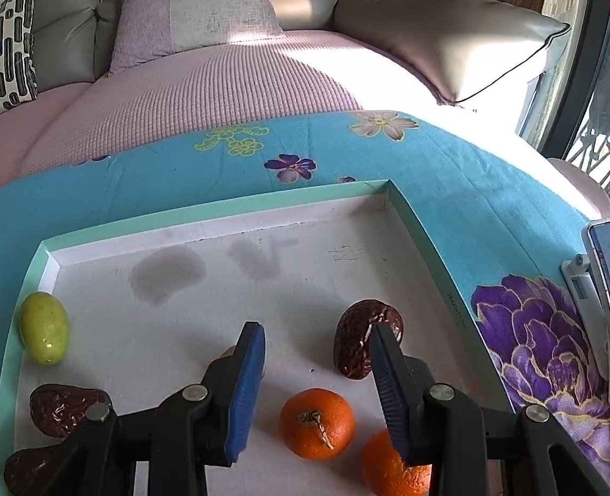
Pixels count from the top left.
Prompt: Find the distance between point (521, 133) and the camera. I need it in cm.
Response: 51.8 cm.

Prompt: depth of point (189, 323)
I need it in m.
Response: 0.198 m.

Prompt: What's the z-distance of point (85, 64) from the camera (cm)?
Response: 69.7 cm.

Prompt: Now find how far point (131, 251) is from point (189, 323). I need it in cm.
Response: 8.7 cm.

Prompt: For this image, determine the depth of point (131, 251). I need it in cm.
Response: 23.5 cm.

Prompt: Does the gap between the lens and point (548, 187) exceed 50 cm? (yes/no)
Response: No.

